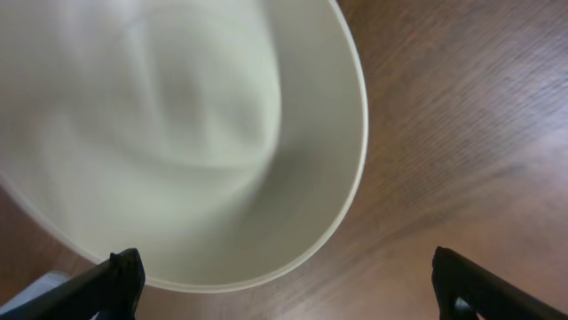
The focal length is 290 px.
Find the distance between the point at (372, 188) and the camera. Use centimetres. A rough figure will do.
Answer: About 19 cm from the camera.
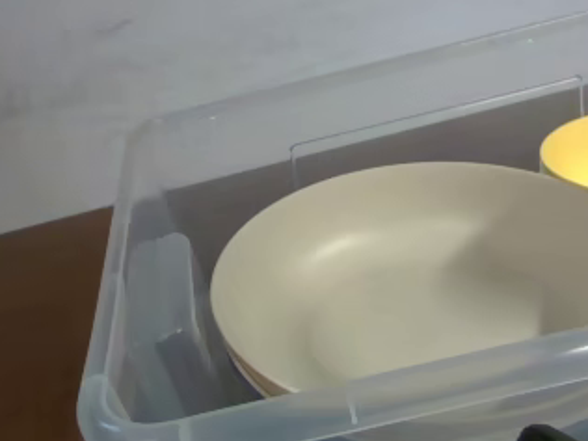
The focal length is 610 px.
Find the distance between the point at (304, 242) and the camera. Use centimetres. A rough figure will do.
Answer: About 36 cm from the camera.
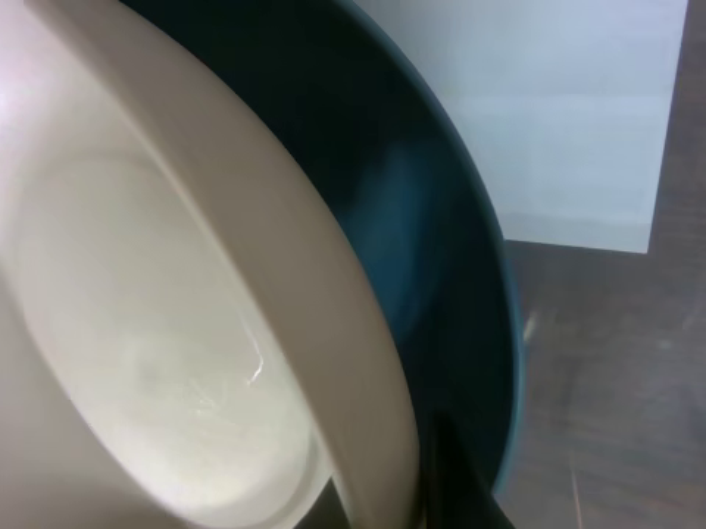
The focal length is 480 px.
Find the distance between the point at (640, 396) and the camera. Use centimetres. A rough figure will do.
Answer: About 14 cm from the camera.
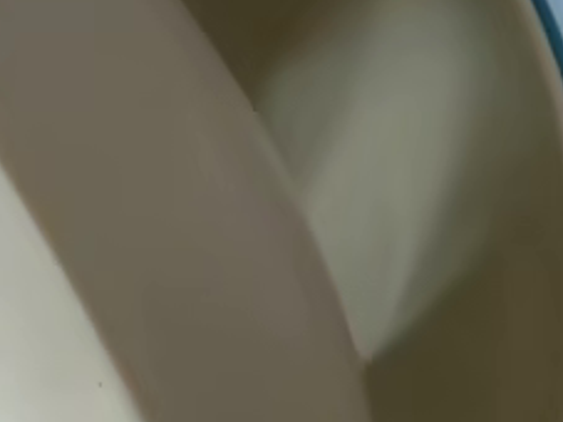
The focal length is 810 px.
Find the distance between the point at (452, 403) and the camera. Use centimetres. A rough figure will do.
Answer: About 15 cm from the camera.
